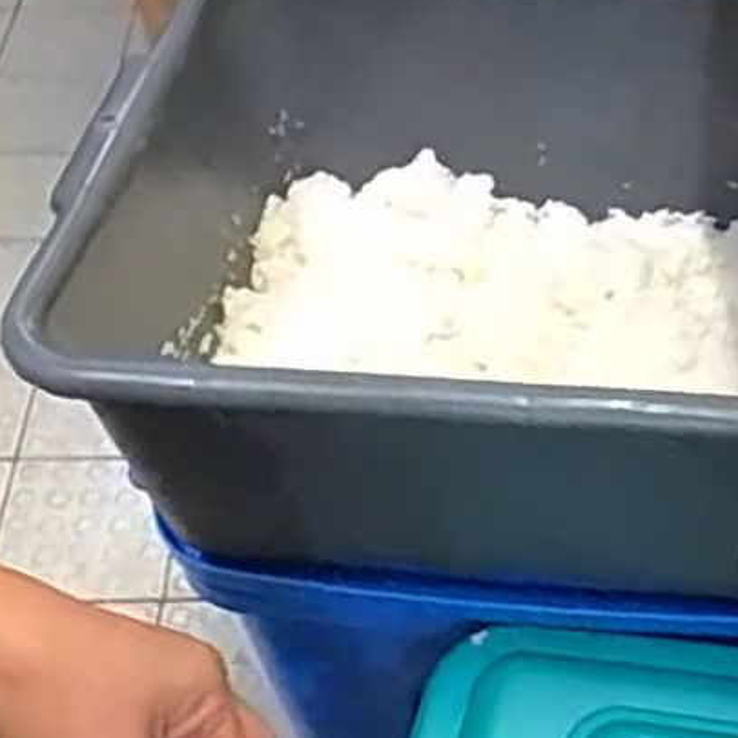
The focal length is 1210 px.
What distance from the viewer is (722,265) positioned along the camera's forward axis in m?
0.782

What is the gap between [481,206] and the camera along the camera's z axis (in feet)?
2.764

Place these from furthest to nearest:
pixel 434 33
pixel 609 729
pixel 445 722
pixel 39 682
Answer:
pixel 434 33 → pixel 445 722 → pixel 609 729 → pixel 39 682

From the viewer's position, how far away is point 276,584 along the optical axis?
2.269ft

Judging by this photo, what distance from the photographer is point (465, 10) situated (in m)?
0.783

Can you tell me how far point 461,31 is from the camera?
79.2cm

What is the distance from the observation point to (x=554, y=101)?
80.6 centimetres

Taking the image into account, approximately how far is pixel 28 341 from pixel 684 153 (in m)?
0.453

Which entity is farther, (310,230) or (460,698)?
(310,230)

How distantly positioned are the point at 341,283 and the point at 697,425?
0.355 metres

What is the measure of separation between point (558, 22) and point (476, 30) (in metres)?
0.054

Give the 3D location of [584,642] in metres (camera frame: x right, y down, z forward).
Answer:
(0.119, 0.151, 0.655)

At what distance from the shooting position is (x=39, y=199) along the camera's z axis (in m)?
2.180

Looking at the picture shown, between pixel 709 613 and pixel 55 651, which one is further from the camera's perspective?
pixel 709 613

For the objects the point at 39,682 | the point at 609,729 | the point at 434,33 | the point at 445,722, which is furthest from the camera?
the point at 434,33

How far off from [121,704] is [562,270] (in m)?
0.482

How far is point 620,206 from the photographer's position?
2.739 ft

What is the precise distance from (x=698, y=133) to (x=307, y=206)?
272mm

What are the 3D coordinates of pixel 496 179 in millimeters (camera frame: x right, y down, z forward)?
(90, -132, 851)

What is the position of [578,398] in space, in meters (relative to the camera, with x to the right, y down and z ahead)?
(0.089, 0.012, 0.508)

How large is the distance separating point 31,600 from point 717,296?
0.519 meters

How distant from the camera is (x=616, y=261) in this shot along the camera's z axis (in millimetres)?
769

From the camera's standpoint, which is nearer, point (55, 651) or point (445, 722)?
point (55, 651)
